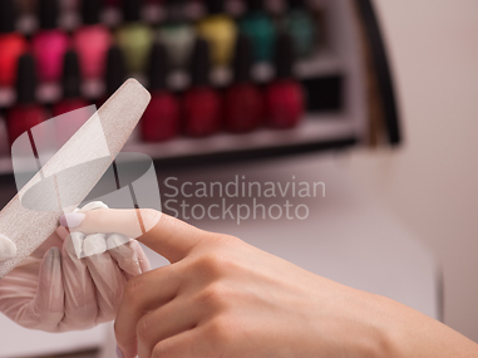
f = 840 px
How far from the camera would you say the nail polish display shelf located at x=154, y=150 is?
29.3in.
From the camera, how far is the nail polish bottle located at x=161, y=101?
28.9in.
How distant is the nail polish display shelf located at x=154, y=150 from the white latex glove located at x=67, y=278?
12.0in.
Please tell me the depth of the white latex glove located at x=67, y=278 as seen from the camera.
17.8in.
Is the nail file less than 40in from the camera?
Yes.
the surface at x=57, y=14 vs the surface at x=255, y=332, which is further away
The surface at x=57, y=14.
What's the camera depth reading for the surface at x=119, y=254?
17.5in.
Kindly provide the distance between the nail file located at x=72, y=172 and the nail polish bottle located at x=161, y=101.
12.3in.
